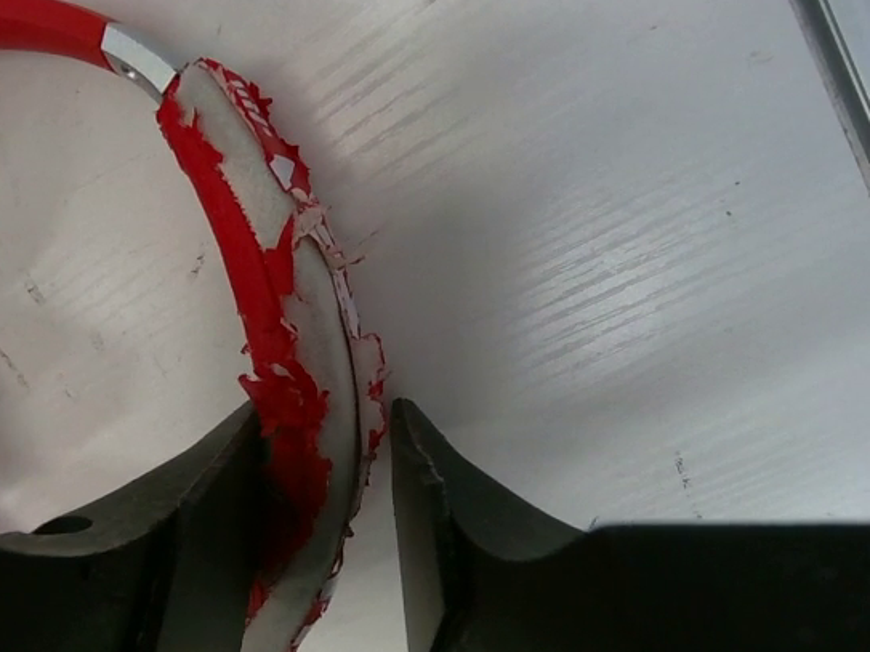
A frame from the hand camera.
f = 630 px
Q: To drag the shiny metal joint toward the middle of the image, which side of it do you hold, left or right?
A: right
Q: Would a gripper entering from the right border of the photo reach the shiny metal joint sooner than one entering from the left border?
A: no
